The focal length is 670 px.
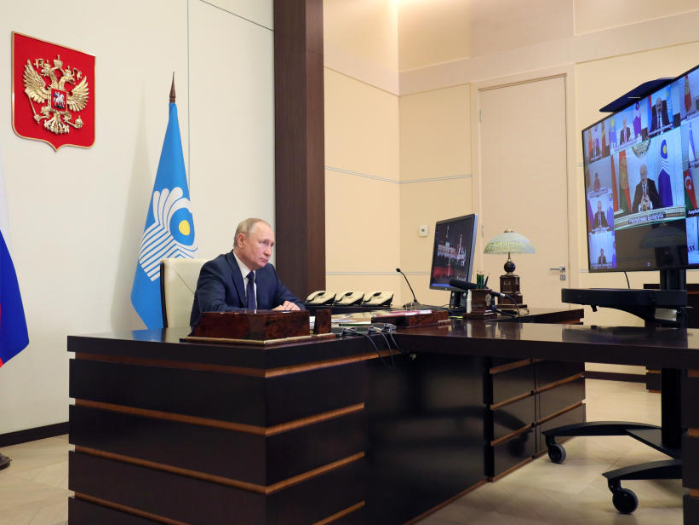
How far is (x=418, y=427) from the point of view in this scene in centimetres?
247

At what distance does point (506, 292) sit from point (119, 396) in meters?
2.03

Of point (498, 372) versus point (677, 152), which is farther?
point (498, 372)

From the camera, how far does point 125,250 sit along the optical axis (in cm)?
441

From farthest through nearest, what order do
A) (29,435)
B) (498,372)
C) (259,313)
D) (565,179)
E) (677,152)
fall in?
(565,179) > (29,435) > (498,372) > (677,152) > (259,313)

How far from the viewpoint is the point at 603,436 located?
12.5 ft

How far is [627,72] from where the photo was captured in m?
5.76

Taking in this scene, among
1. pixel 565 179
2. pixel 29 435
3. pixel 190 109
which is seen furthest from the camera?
pixel 565 179

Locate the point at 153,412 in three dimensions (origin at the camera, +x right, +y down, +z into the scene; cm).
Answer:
(-61, 47, 208)

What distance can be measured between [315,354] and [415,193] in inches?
203

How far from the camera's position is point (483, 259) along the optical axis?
6.62 meters

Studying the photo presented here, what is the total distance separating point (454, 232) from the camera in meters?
3.36

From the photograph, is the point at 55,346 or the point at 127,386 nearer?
the point at 127,386

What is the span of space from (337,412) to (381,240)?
478 centimetres

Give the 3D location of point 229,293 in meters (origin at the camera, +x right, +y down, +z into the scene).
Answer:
(-0.54, 0.14, 2.98)

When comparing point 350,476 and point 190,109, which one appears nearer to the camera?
point 350,476

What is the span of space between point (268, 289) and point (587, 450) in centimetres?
187

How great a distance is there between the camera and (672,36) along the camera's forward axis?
18.2ft

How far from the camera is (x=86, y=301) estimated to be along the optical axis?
417cm

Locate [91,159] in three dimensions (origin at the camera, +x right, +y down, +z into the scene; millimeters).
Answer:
(-1633, -649, 4222)

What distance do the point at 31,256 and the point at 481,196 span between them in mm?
4203

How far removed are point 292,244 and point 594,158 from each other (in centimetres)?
294

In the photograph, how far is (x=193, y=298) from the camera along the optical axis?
121 inches
